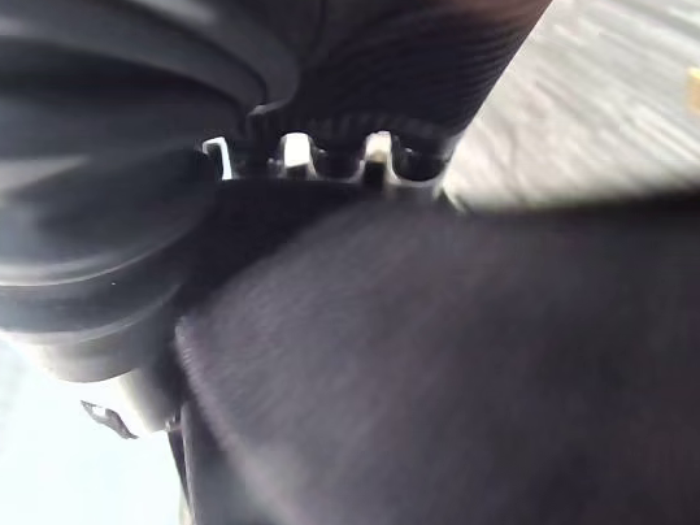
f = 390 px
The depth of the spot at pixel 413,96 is 69 millimeters.
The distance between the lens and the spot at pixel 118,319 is 64 millimeters.
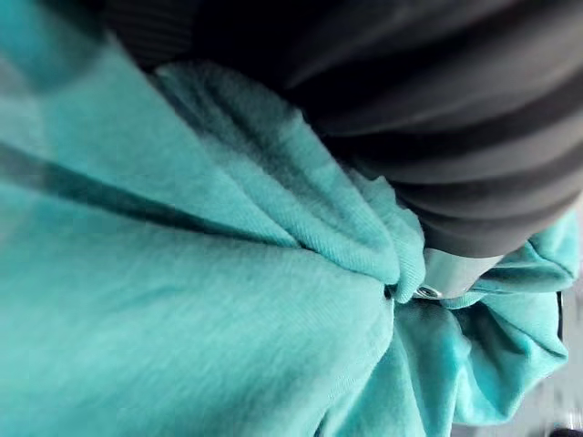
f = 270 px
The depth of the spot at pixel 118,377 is 63 millimeters.
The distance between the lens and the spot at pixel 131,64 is 67 millimeters.
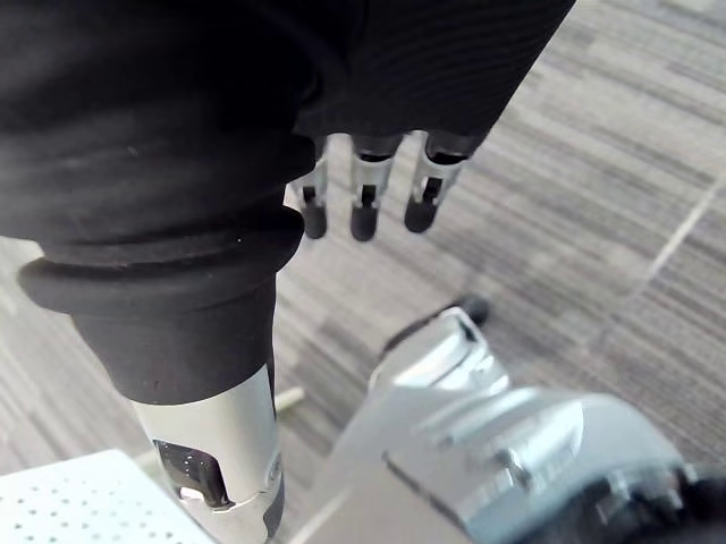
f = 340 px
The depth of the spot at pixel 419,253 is 617 millimeters.
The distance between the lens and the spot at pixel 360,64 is 57 millimeters.
